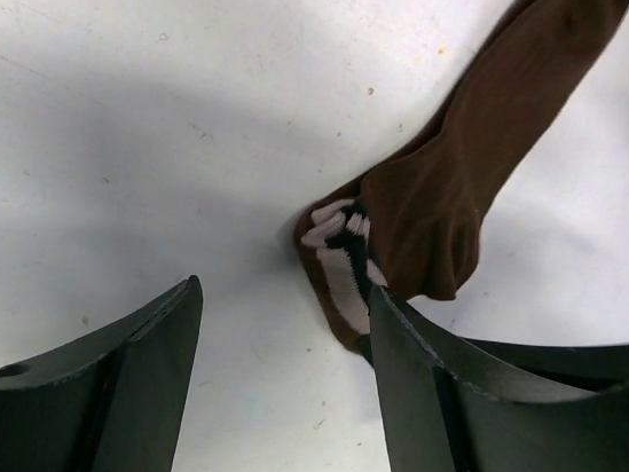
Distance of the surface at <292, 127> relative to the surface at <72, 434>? approx. 13.4 cm
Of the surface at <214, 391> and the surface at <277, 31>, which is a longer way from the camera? the surface at <214, 391>
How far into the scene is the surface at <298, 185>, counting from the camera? approx. 18.6 cm
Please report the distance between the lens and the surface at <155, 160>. approx. 15.0 cm
